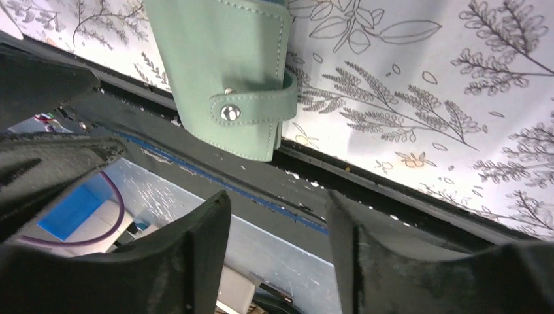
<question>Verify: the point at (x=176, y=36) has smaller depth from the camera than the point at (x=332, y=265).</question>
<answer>yes</answer>
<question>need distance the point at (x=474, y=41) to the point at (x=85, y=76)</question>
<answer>about 198 mm</answer>
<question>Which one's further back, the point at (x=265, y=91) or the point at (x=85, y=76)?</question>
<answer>the point at (x=85, y=76)</answer>
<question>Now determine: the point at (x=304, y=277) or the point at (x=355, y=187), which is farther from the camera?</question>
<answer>the point at (x=304, y=277)</answer>
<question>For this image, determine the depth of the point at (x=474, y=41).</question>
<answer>about 96 mm</answer>
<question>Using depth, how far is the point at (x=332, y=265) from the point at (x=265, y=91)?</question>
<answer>about 218 mm</answer>
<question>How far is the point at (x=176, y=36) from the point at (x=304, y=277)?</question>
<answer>about 323 mm</answer>
